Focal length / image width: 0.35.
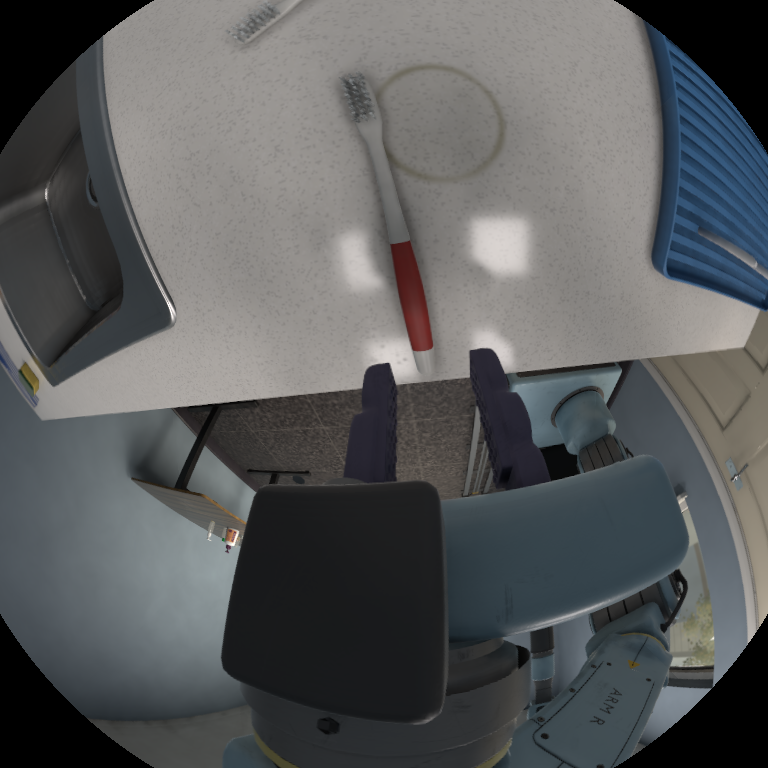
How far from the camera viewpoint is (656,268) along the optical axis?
0.347 feet

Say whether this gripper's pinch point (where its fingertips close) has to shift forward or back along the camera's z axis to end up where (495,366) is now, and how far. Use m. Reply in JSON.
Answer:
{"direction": "back", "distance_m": 0.023}

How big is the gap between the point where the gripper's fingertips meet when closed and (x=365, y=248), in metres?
0.074

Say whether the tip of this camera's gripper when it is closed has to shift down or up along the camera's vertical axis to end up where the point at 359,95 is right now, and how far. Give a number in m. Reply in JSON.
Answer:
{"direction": "up", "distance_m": 0.126}

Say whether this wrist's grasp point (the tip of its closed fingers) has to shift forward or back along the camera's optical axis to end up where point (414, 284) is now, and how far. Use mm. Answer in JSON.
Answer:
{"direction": "forward", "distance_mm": 19}

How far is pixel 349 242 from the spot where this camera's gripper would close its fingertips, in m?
0.078

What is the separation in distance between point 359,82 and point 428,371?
0.587ft

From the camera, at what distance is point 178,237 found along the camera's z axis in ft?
0.398

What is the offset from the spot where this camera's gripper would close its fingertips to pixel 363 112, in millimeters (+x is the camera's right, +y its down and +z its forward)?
(-14, -117, -42)

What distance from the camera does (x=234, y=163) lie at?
0.095 metres

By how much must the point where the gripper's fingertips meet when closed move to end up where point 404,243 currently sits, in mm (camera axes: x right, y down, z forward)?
(6, -68, 5)

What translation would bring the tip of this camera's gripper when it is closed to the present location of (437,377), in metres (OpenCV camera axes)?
(0.035, -0.001, 0.079)

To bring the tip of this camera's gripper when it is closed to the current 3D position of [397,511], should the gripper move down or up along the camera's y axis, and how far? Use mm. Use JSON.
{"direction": "down", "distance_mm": 21}

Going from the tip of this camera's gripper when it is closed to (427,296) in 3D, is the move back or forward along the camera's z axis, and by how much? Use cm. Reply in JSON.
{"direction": "forward", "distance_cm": 3.5}

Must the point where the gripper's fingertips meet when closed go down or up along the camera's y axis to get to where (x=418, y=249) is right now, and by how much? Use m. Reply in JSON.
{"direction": "up", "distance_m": 0.070}

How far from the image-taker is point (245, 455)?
6.995 feet

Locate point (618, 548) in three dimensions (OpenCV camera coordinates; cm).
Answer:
(4.7, 3.3, 3.2)

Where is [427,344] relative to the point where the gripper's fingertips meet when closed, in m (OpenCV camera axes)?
(0.022, -0.021, 0.047)
